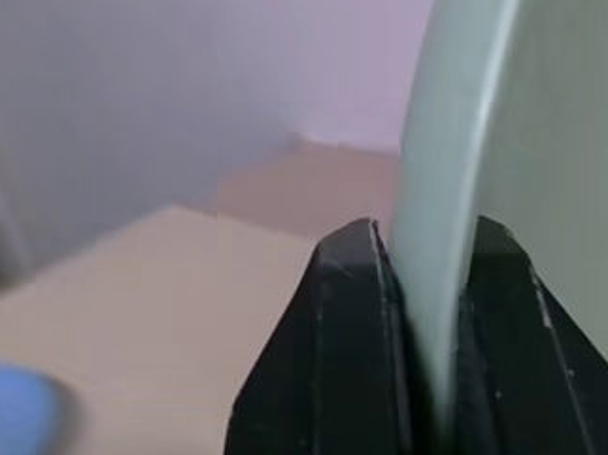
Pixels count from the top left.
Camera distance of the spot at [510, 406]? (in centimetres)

6.1

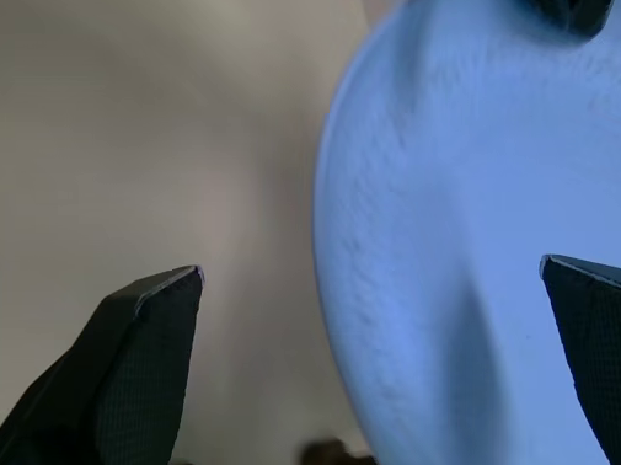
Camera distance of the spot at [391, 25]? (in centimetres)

13.3

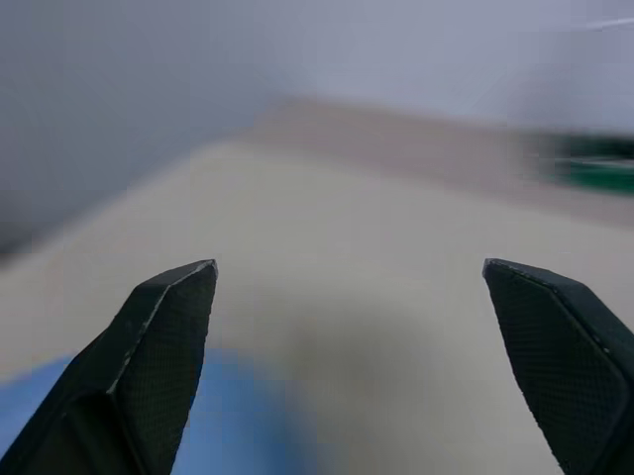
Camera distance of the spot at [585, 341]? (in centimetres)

6.3

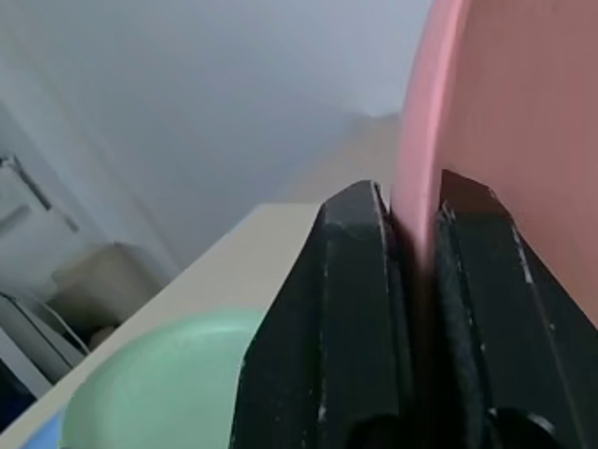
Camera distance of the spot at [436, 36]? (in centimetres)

8.3

